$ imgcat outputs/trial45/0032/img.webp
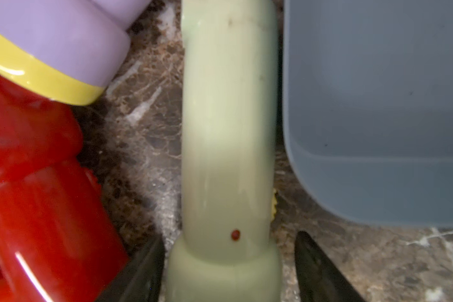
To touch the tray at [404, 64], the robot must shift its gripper 8.0 centimetres to the right, 6.6 centimetres up and 3.7 centimetres forward.
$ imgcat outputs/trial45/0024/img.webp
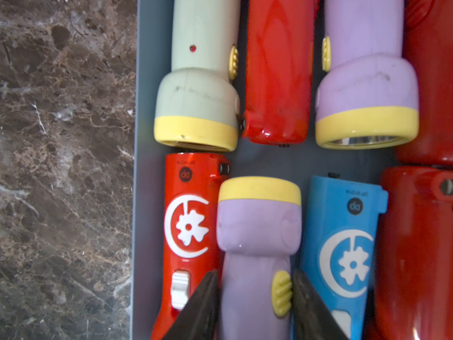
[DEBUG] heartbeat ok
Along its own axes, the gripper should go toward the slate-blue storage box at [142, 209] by 6.1 centimetres to the left and 2.4 centimetres up.
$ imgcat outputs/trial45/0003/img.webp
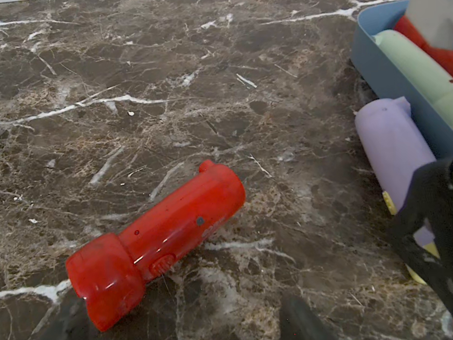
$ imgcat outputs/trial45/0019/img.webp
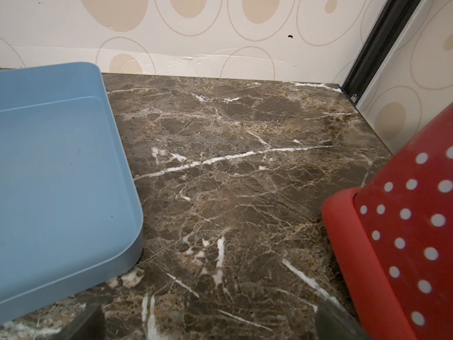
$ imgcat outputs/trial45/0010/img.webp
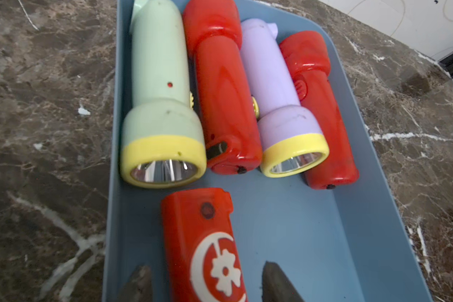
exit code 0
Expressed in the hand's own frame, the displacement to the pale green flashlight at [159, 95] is 2.5 centimetres to the left, 5.0 centimetres up and 6.4 centimetres forward.
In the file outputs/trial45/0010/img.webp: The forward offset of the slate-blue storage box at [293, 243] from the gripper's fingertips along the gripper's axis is 5.9 centimetres.
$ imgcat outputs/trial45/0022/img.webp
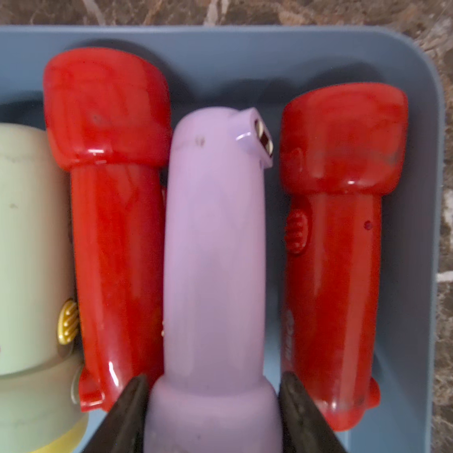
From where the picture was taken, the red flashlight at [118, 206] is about 9.3 centimetres away.
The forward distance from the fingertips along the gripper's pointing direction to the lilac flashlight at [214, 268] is 0.6 centimetres.
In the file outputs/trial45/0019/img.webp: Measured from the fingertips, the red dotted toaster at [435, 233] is 12.5 centimetres away.
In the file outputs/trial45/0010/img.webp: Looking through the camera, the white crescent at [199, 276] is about 10.5 centimetres away.
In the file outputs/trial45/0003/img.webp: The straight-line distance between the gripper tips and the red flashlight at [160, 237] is 9.5 centimetres.
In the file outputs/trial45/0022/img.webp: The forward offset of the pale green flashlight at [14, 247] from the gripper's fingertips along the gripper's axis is 2.1 centimetres.
